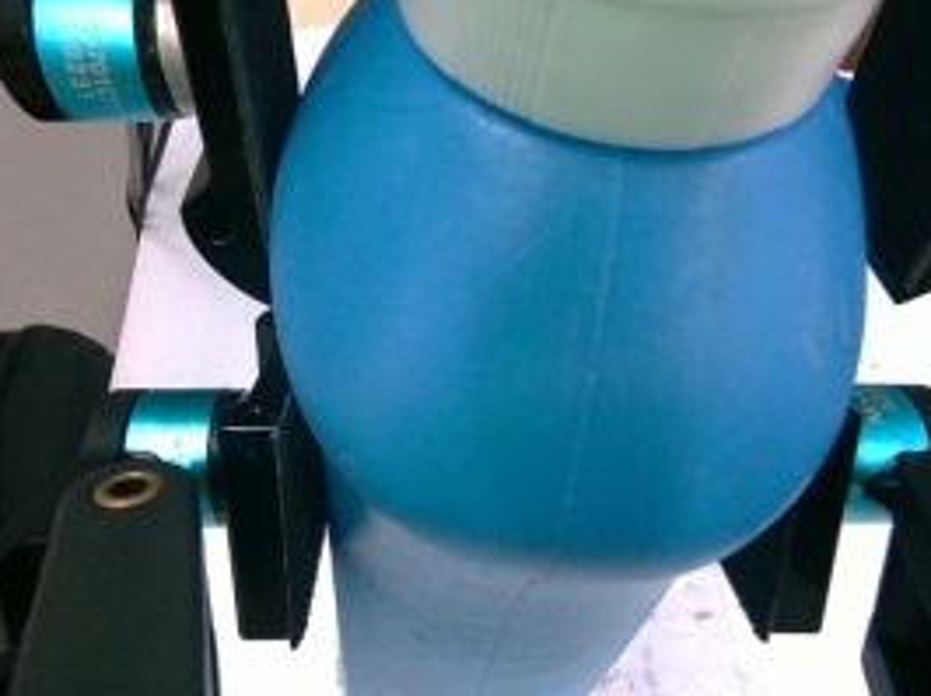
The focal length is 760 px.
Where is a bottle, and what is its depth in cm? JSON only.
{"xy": [568, 243], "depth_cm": 4.8}
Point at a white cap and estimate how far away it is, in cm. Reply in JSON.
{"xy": [642, 12], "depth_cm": 3.9}
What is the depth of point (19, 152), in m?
1.419
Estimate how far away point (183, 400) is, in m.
0.079
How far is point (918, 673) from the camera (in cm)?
6.5
